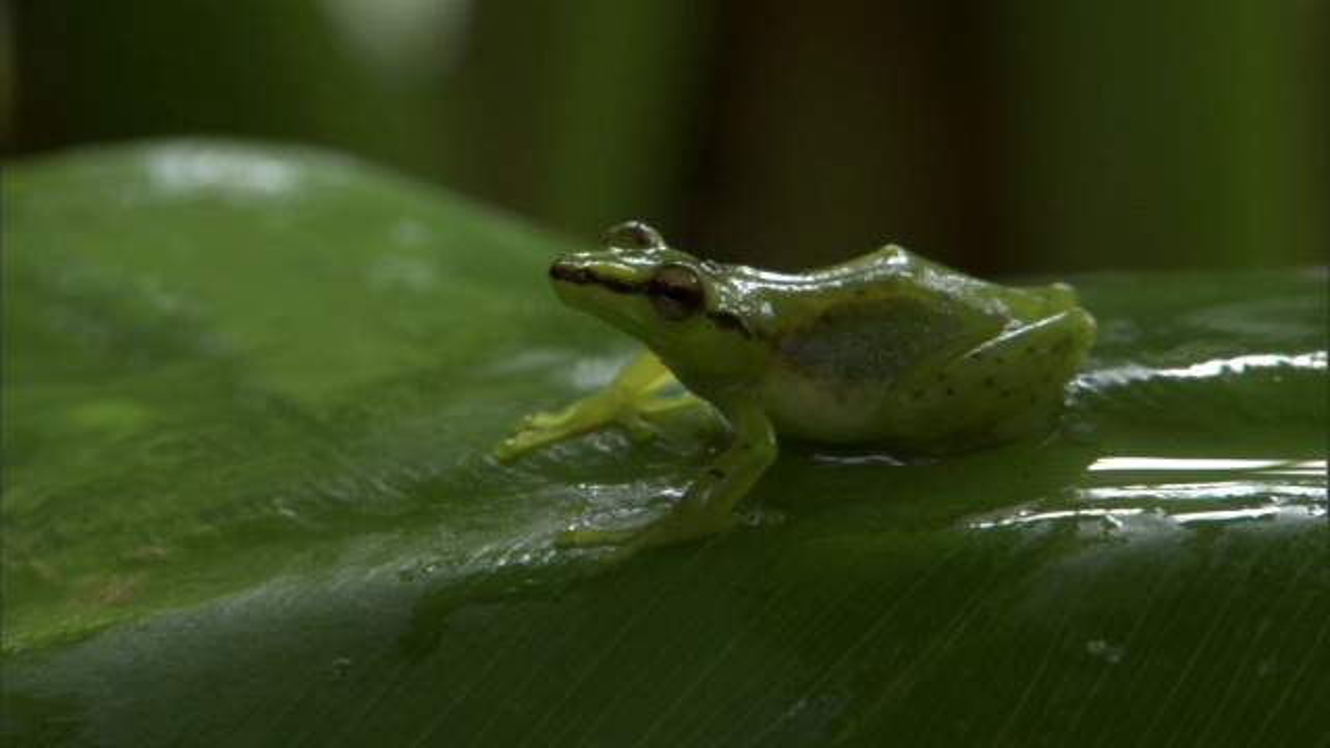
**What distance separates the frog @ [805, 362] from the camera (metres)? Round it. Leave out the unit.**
0.12

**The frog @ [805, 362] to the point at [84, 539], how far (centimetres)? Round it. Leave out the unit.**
3

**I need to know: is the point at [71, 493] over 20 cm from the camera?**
no

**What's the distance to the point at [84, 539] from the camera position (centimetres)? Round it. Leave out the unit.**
12

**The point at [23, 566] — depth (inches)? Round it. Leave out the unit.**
5

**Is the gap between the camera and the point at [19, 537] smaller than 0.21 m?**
yes

